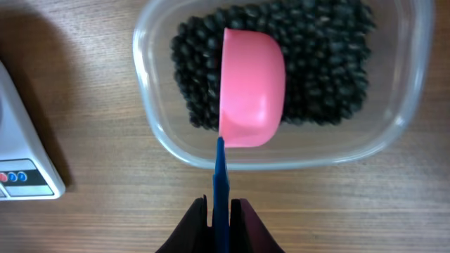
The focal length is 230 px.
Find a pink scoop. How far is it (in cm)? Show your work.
Pixel: (254, 76)
Opposite edges: (249, 146), (255, 32)
Size in pixels = sqrt((255 - 249)^2 + (146 - 32)^2) = 114 px
Actual size: about 7.7 cm
Depth = focal length * actual size / size in pixels = 230 * 7.7 / 114 = 15.5 cm
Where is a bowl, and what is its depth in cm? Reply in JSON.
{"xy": [310, 145], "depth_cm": 22.2}
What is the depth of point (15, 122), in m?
0.23
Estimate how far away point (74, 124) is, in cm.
25.1
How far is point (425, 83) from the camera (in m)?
0.19
